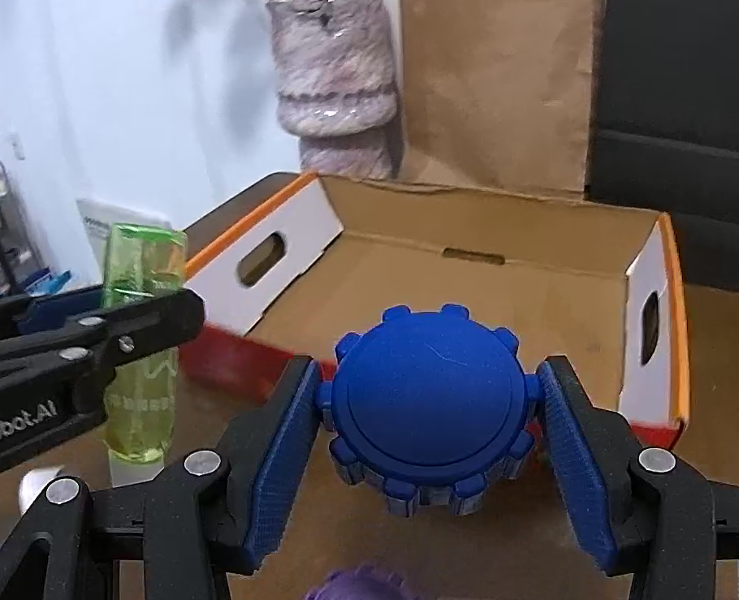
For this image, determine the depth of the box at (x=478, y=277).
16.3 inches
From the camera's viewpoint, is the point at (x=551, y=119) closer in than the bottle at (x=142, y=412)?
No
what is distance of the point at (x=109, y=370) to the camera
4.6 inches
From this vantage point, how far off is the point at (x=213, y=389)?
13.3 inches
From where this photo was taken, how far away is the point at (x=208, y=31)?
24.3 inches
At what distance from the camera does the point at (x=658, y=71) appear?
11.8 inches
Nearer to camera: the point at (x=531, y=415), or the point at (x=126, y=317)?
The point at (x=531, y=415)
Say how far the bottle at (x=142, y=412) is from the point at (x=551, y=119).
15.5 inches
